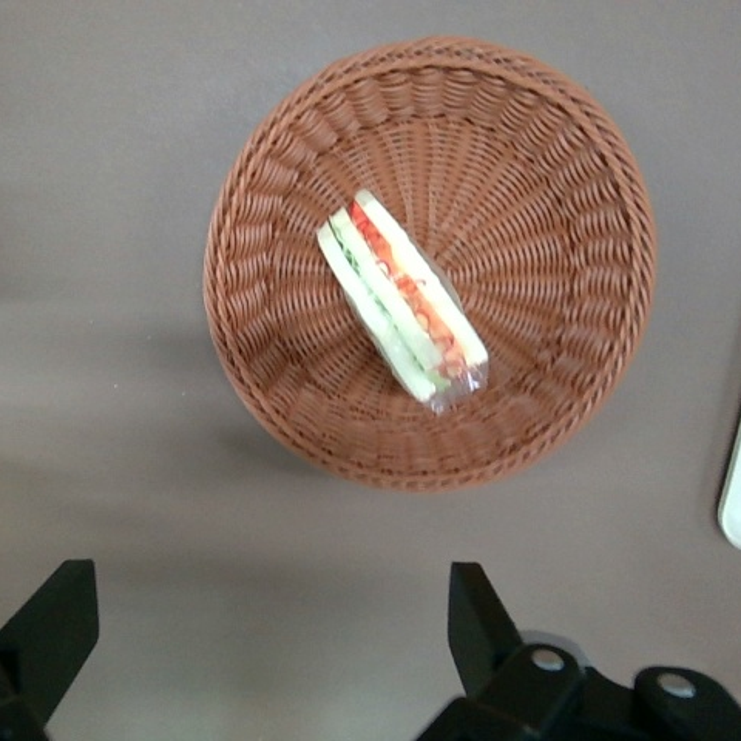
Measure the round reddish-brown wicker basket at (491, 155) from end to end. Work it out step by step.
Real size ~ 29.0 cm
Endpoints: (328, 470), (533, 59)
Apparent size = sqrt((533 - 328)**2 + (470 - 59)**2) = 459 px
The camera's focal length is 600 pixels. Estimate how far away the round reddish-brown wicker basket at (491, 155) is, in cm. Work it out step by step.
Distance from the camera = focal length * real size / apparent size = 600 * 29.0 / 459 = 37.9 cm
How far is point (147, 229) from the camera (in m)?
0.438
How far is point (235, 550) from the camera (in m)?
0.505
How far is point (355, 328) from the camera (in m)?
0.438
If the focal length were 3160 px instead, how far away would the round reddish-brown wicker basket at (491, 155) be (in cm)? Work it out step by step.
Distance from the camera = focal length * real size / apparent size = 3160 * 29.0 / 459 = 199.7 cm
